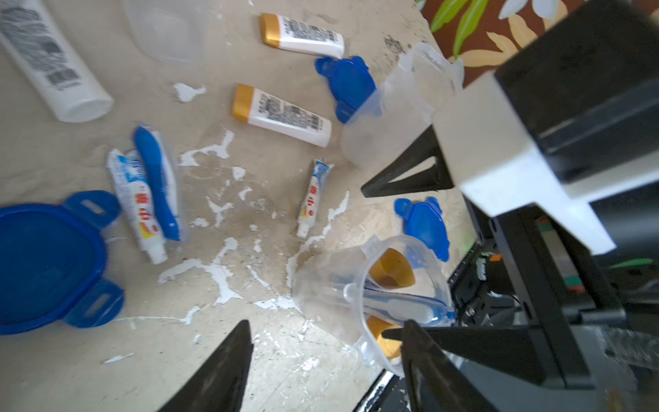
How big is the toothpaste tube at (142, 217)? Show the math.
Physical span: about 10.0 cm
Endpoints: (119, 150), (158, 263)
Span in the image = sqrt((158 - 119)^2 + (263 - 150)^2) = 120 px
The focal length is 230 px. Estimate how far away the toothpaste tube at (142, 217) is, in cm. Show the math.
Distance = focal length * physical span / span in the image = 230 * 10.0 / 120 = 19.2 cm
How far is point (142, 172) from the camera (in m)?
0.206
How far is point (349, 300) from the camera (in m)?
0.143
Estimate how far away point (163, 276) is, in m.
0.207
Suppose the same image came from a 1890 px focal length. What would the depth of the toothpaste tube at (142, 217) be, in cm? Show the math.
Distance = focal length * physical span / span in the image = 1890 * 10.0 / 120 = 157.5 cm
